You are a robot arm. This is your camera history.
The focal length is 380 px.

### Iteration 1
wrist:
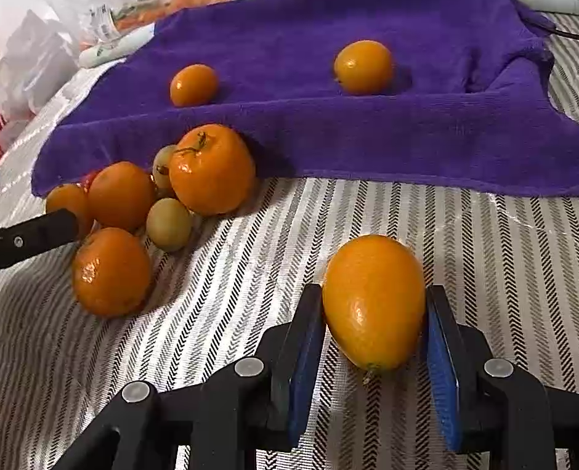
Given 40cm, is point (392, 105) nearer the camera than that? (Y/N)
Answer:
Y

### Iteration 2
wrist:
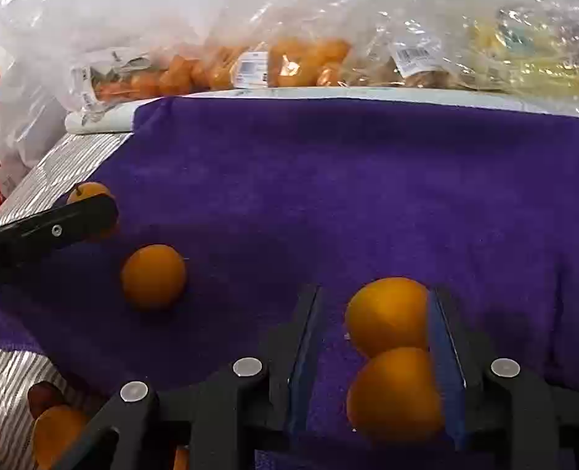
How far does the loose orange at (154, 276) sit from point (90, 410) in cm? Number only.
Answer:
8.2

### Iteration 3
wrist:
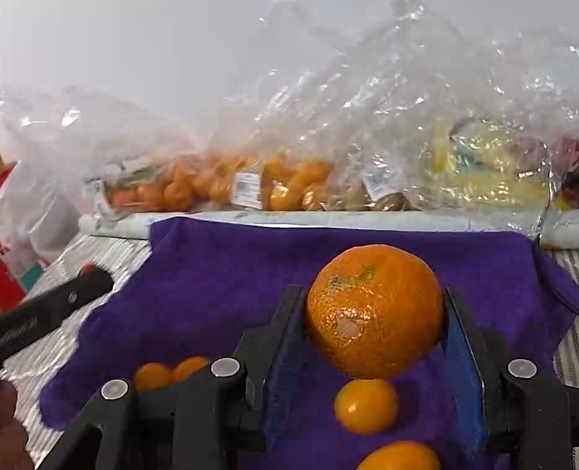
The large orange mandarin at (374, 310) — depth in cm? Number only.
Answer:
9.8
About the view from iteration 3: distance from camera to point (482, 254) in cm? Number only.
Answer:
24.9
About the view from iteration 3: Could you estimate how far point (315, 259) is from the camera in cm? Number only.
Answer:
31.9
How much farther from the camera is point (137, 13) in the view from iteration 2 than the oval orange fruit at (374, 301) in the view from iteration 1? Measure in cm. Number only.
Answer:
25.2
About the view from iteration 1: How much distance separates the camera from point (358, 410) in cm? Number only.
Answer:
11.3
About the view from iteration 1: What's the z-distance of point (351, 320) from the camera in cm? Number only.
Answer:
10.0
